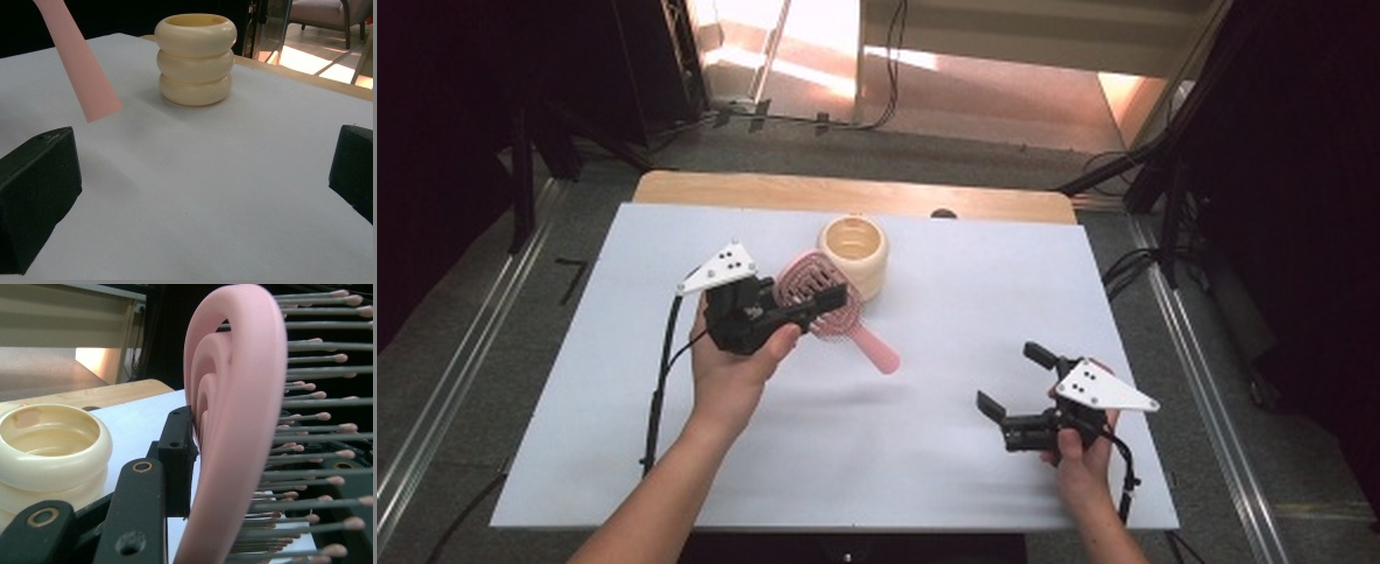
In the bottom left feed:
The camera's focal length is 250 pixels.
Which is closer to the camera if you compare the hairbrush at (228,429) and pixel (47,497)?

the hairbrush at (228,429)

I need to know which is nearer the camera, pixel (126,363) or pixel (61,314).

pixel (61,314)

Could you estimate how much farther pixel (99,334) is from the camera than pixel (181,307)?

0.34m

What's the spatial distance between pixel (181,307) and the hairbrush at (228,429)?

1.44m

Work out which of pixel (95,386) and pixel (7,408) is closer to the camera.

pixel (7,408)

